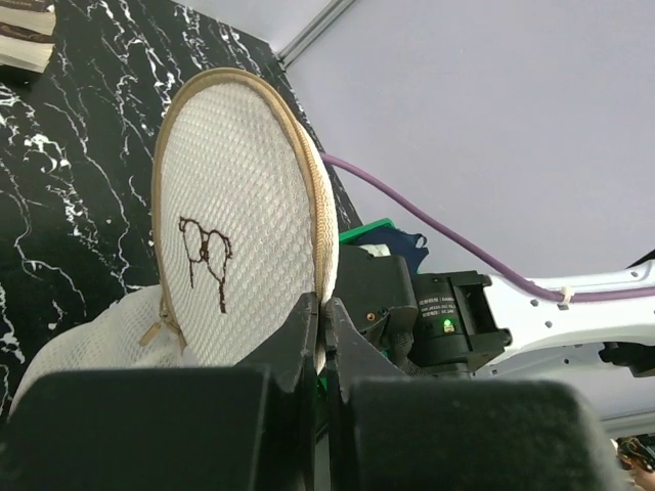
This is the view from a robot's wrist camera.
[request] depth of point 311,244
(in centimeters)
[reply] about 14.1 cm
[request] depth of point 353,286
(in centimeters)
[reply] about 22.7 cm
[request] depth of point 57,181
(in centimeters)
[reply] about 39.6 cm
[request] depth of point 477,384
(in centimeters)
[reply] about 3.3 cm
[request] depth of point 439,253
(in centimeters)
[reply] about 85.8 cm
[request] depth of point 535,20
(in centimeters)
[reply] about 70.8 cm
